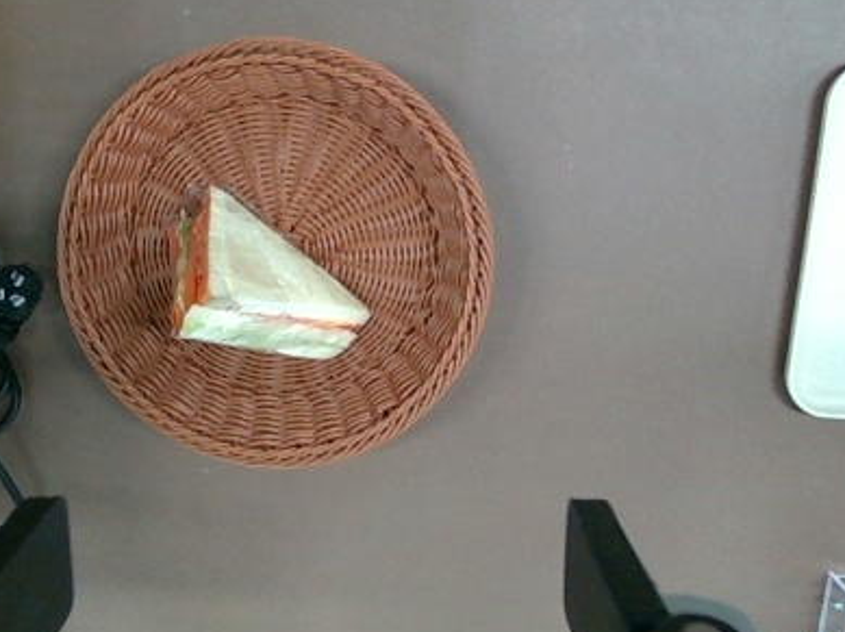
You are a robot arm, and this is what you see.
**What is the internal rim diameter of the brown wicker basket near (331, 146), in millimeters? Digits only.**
273

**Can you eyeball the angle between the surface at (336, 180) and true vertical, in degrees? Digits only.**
88

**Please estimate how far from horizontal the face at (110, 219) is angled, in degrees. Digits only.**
58

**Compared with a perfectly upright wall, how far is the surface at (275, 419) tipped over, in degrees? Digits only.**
39

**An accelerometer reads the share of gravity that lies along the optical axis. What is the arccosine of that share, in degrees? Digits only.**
16

